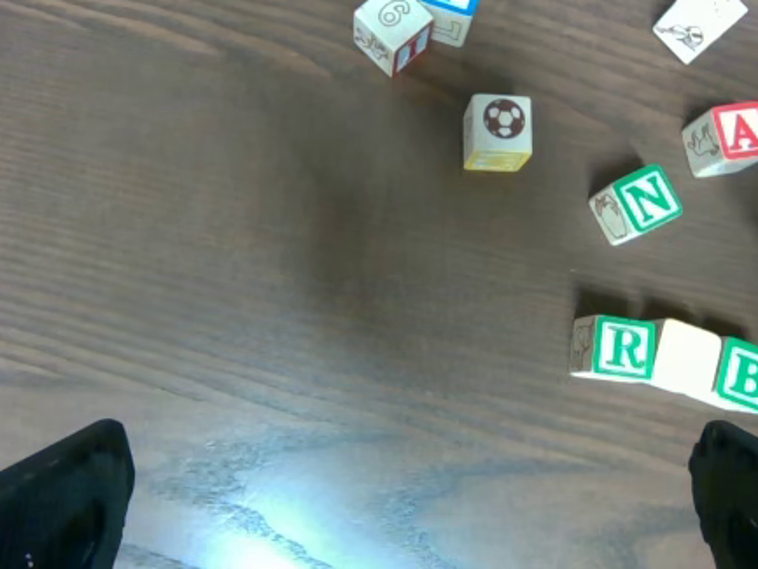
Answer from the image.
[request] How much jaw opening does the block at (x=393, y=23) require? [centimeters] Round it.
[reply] 4
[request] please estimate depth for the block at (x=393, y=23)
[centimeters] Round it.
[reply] 29
